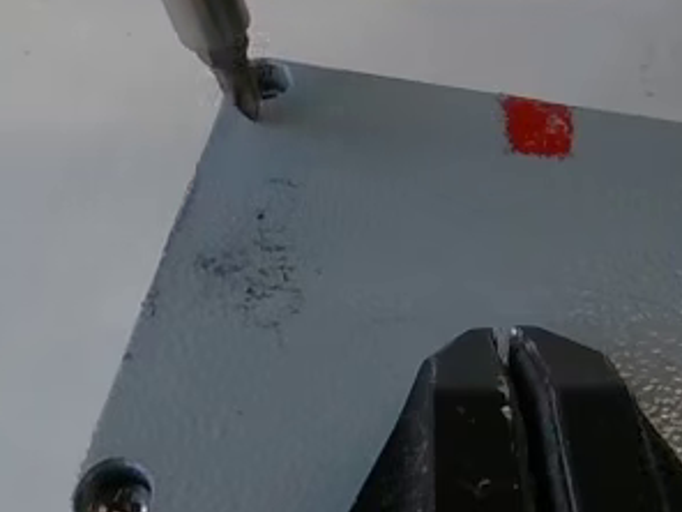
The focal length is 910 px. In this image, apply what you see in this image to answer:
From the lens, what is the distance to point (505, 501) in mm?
67

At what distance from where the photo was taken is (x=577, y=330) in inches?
4.05

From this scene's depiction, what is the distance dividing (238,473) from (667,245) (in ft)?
0.191

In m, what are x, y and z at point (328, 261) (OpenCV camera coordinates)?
(-0.001, 0.001, 0.112)

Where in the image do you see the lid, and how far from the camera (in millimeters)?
(464,291), 107 millimeters

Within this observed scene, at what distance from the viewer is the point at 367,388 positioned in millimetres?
101

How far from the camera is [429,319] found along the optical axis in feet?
0.342

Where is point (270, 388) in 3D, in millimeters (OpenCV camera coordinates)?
(-8, 15, 102)

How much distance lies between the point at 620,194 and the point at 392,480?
0.184ft

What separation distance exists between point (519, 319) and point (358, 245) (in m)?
0.022

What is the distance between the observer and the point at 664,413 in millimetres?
96

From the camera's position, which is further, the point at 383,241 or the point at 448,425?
the point at 383,241

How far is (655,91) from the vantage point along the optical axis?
19.8 centimetres

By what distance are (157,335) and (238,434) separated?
0.62 inches

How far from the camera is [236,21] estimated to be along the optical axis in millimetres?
116

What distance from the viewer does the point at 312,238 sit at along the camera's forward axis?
114mm
